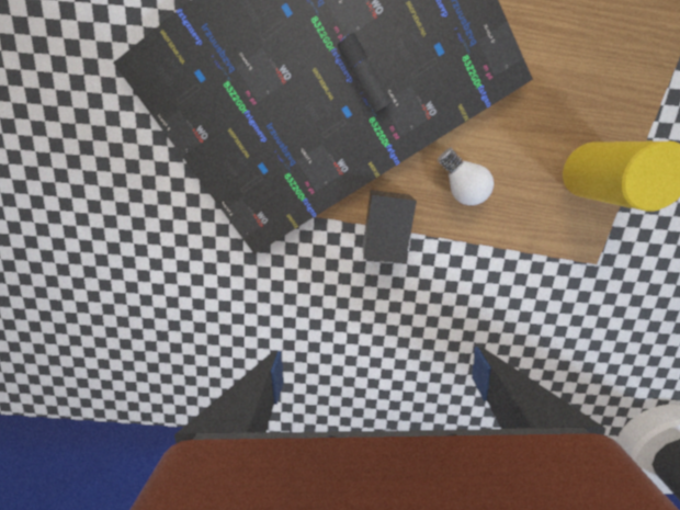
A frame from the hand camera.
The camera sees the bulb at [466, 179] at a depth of 24.4 cm.
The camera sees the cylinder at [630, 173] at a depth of 20.1 cm.
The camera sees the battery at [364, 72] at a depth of 22.7 cm.
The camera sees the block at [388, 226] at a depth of 25.0 cm.
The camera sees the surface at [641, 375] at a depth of 31.6 cm.
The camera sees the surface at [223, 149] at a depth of 26.0 cm.
